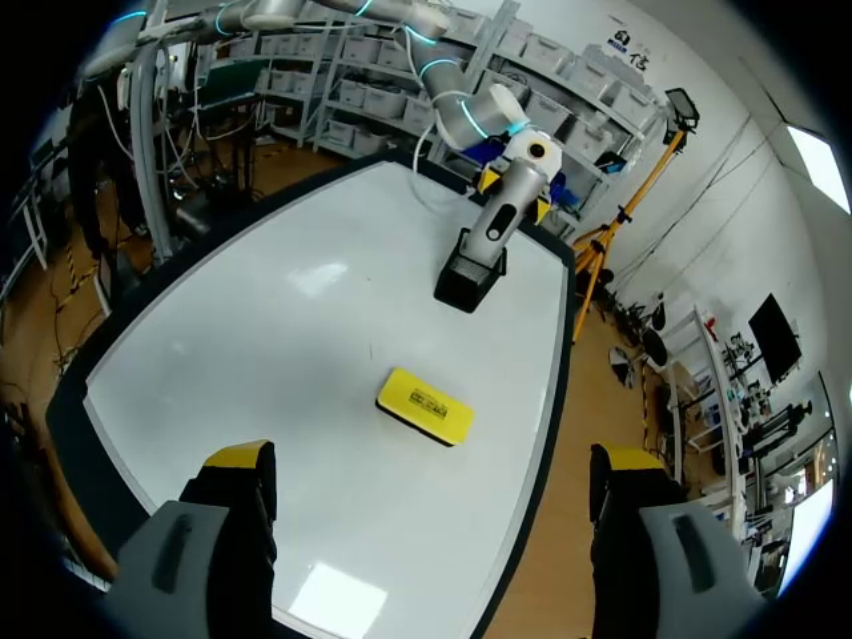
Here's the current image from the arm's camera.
| camera-nearest of the holder and the eraser | eraser |
